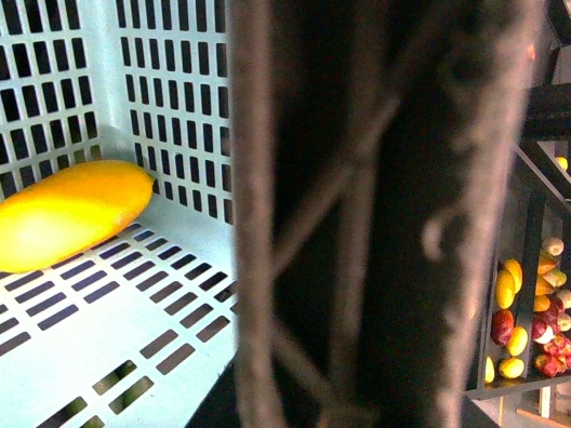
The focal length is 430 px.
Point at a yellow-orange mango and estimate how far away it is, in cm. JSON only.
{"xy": [61, 214], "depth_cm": 26.9}
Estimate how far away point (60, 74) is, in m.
0.295
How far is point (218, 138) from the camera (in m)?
0.276
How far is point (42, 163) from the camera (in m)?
0.302
